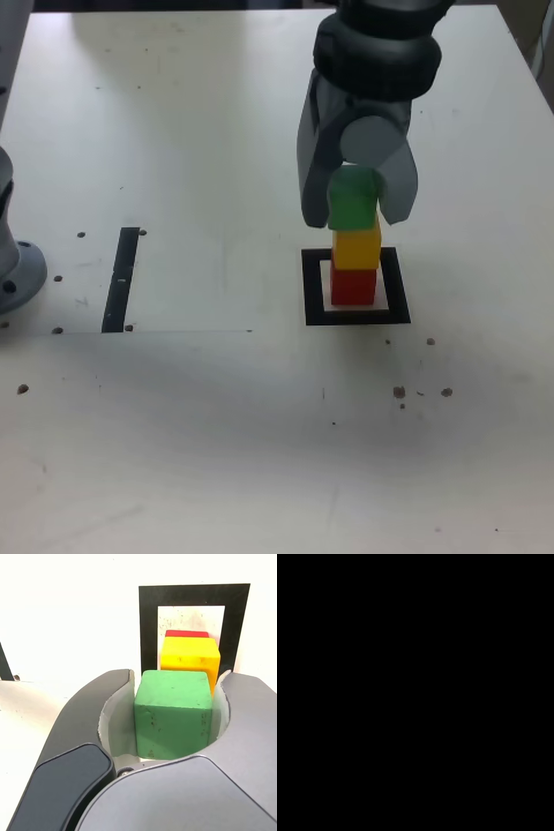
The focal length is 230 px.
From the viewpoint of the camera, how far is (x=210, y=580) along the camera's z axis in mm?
198

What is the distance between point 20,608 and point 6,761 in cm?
28.3

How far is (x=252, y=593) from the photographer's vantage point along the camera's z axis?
7.79 inches

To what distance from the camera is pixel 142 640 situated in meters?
0.236

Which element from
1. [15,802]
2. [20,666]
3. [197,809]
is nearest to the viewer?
[197,809]

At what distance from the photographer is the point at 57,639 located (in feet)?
0.824

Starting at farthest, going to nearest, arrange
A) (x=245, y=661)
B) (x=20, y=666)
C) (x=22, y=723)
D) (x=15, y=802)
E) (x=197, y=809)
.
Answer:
(x=15, y=802)
(x=22, y=723)
(x=20, y=666)
(x=245, y=661)
(x=197, y=809)

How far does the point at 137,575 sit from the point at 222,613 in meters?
0.087

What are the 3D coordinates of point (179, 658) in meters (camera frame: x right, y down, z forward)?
(0.028, -0.023, 0.153)

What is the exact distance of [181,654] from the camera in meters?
0.154

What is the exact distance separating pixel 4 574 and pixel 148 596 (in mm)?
148

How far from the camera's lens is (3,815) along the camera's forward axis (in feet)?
1.636

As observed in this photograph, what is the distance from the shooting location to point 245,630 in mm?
214

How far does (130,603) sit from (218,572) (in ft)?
0.271

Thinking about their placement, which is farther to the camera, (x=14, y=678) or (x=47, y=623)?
(x=14, y=678)

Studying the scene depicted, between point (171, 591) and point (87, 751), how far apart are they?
182 millimetres

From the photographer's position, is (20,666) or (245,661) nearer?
(245,661)

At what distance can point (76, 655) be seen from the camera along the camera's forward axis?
0.258 meters

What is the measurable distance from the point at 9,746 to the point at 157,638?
305 mm

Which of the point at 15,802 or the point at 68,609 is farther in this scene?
the point at 15,802

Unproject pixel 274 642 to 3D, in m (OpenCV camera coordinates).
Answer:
(0.130, -0.048, 0.216)

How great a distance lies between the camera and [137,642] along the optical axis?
238mm

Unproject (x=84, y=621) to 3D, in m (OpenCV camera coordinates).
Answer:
(-0.058, -0.074, 0.236)
